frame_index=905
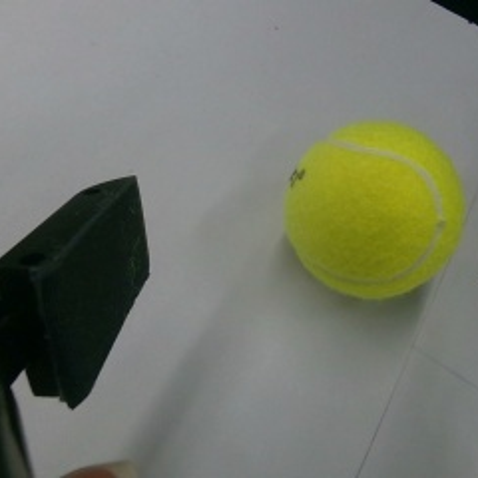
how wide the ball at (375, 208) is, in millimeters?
Around 63 millimetres

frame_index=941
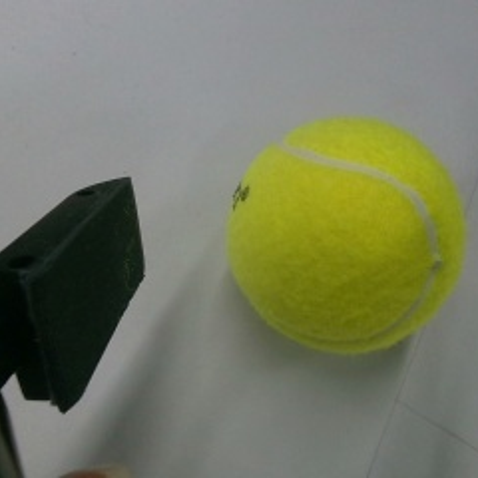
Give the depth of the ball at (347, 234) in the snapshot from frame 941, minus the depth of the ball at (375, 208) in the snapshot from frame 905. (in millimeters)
-42 millimetres

